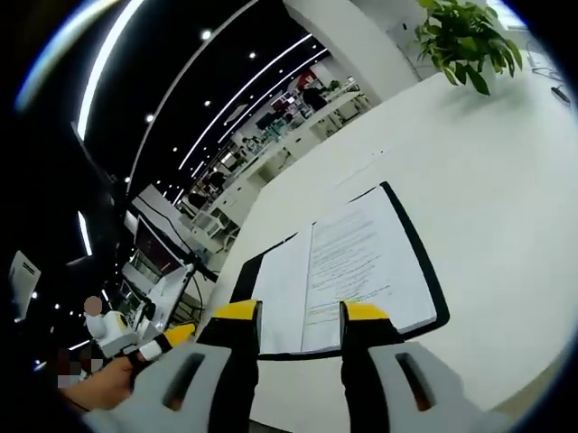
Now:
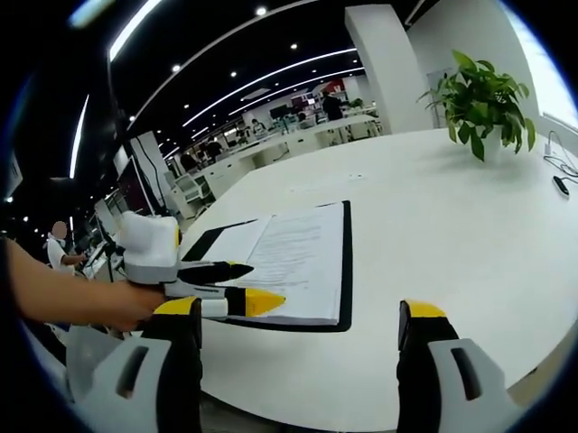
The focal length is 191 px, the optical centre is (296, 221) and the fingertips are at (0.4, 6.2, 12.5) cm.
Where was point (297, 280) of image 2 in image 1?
[376, 289]
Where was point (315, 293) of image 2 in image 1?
[404, 295]
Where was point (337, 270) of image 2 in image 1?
[413, 263]
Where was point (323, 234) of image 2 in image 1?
[378, 227]
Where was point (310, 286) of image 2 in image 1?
[393, 290]
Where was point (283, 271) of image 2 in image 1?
[354, 284]
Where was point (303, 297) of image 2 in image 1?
[393, 304]
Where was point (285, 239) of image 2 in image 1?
[340, 246]
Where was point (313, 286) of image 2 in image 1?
[397, 289]
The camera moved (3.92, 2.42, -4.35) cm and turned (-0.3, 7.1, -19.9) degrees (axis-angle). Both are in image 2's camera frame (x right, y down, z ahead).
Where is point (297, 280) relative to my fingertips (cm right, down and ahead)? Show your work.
In image 1: (376, 289)
Lens distortion: too large to triangulate
Depth by eye ≈ 27.7 cm
Right of the camera ≈ 0.2 cm
Down from the camera ≈ 9.0 cm
From the fingertips = (right, down, depth) − fingertips = (0.2, 9.0, 27.7) − (0.4, 6.2, 12.5) = (-0.2, 2.8, 15.2) cm
Would closing now pinch that exact spot? no
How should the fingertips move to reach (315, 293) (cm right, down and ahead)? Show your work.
In image 1: (404, 295)
Lens distortion: too large to triangulate
Depth by eye ≈ 24.5 cm
Right of the camera ≈ 2.6 cm
Down from the camera ≈ 9.8 cm
From the fingertips = (right, down, depth) − fingertips = (2.6, 9.8, 24.5) − (0.4, 6.2, 12.5) = (2.2, 3.6, 12.0) cm
Would closing now pinch that exact spot? no
